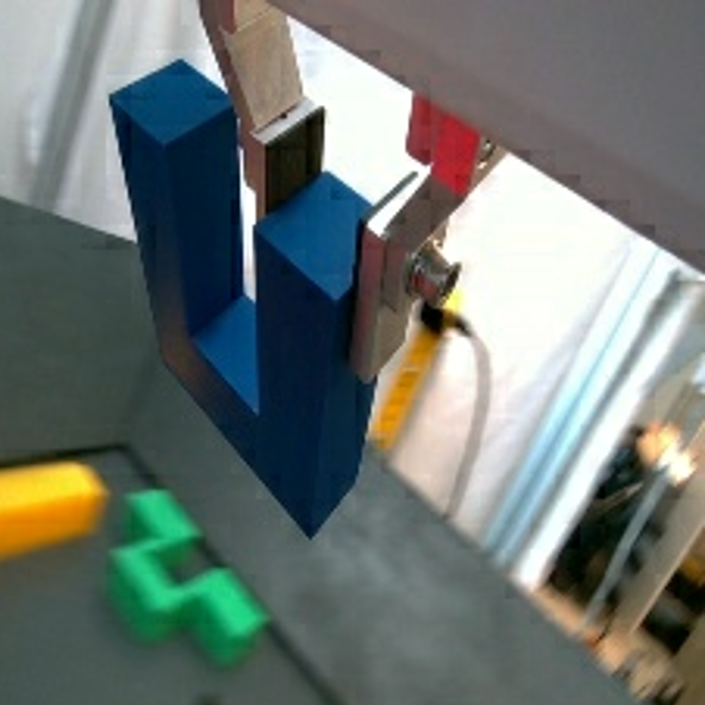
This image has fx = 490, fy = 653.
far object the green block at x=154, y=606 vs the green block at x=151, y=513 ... green block at x=151, y=513
